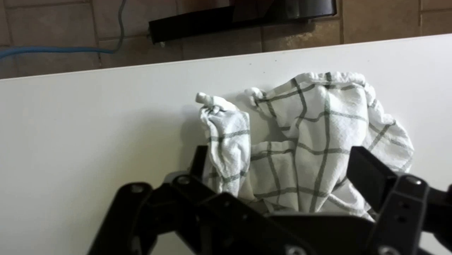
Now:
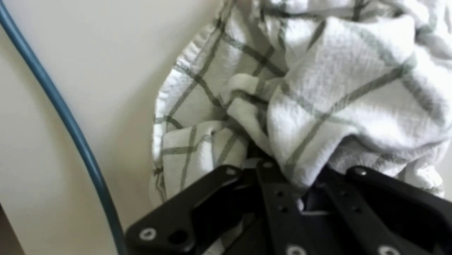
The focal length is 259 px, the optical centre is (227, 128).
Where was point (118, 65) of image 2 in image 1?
out of view
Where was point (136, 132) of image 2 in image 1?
out of view
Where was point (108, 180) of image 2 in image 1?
out of view
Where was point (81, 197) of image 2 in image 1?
out of view
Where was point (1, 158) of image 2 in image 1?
out of view
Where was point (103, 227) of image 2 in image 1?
out of view
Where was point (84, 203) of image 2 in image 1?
out of view
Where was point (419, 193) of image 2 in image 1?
on the gripper
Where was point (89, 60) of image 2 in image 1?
out of view
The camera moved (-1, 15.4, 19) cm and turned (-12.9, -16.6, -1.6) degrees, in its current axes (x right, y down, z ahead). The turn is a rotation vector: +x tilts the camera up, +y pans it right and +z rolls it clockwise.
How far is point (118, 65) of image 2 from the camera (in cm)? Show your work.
In image 1: out of view, so can't triangulate
Depth ~ 19.3 cm
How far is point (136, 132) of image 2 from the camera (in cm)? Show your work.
In image 1: out of view, so can't triangulate
Depth ~ 21.0 cm
